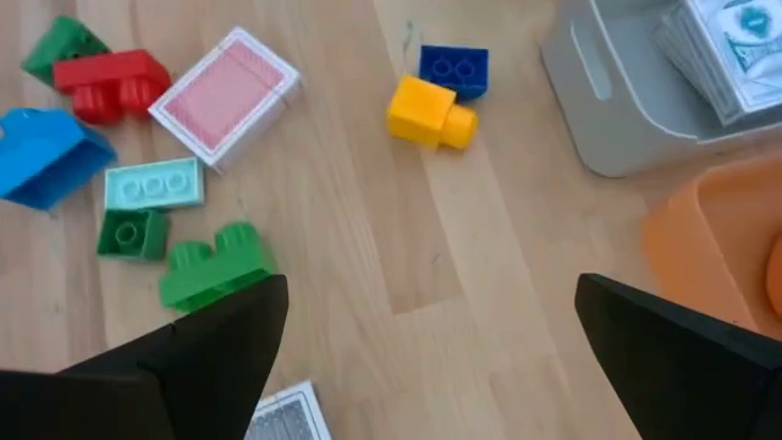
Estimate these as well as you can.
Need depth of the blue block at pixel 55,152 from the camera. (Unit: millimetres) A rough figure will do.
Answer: 253 millimetres
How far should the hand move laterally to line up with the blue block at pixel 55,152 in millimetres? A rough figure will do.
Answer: Left by 230 millimetres
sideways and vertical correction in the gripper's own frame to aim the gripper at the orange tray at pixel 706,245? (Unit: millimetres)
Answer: Right by 151 millimetres and down by 26 millimetres
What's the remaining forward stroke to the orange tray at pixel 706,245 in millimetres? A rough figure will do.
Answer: 89 millimetres
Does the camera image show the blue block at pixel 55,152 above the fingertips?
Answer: Yes
